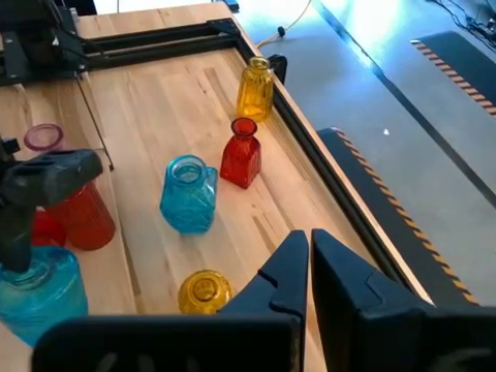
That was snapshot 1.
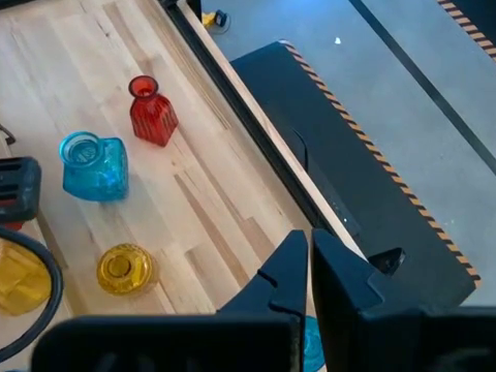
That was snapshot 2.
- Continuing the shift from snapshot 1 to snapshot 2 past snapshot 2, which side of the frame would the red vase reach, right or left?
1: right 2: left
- 2
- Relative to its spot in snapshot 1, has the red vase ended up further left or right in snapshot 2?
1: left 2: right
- 1
